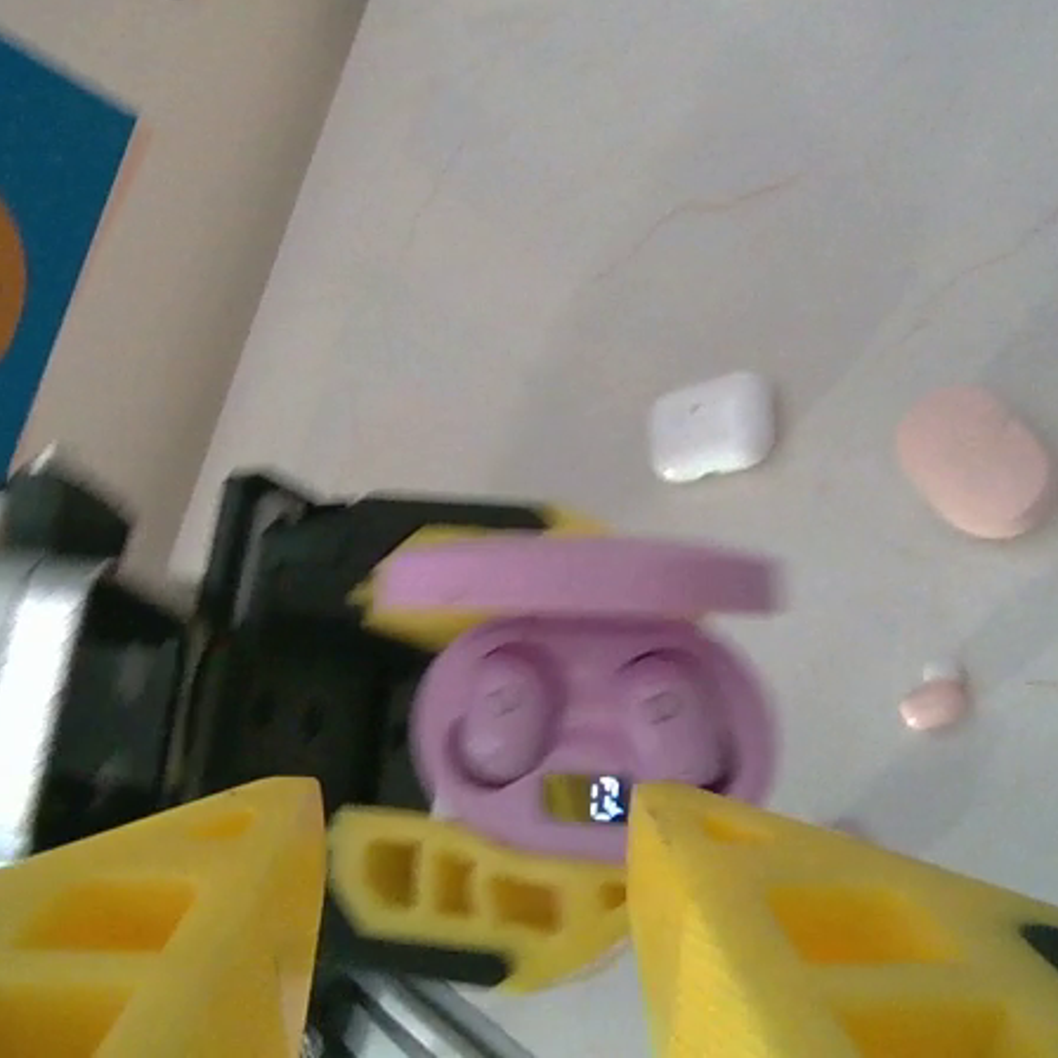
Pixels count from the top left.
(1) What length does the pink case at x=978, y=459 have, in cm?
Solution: 5.9
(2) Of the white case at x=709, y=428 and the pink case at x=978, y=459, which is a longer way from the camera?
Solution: white case
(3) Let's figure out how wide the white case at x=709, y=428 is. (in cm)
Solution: 5.7
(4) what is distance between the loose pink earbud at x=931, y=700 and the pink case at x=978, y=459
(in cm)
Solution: 8.7
